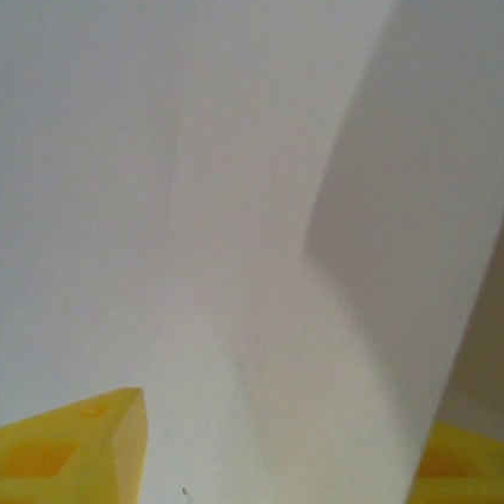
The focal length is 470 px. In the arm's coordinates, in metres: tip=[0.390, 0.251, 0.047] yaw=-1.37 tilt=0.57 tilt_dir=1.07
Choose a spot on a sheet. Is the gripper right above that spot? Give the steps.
Sheet: pixel (149, 183)
Where the gripper would land: (275, 375)
Error right in the image ≈ -0.039 m
Error up in the image ≈ 0.047 m
Image right, in the arm's axes = (cos(yaw), sin(yaw)) = (cos(-1.37), sin(-1.37)) = (0.199, -0.980)
Image up, in the arm's axes = (-sin(yaw), cos(yaw)) = (0.980, 0.199)
Move = error right · image right + error up · image up = -0.039 · (0.199, -0.980) + 0.047 · (0.980, 0.199) = (0.038, 0.048) m
New position = tip + move = (0.390, 0.251) + (0.038, 0.048) = (0.428, 0.299) m
Distance to move = √(0.038² + 0.048²) = 0.061 m
Lined up (within 0.02 m)? 0.061 ≥ 0.02, so no
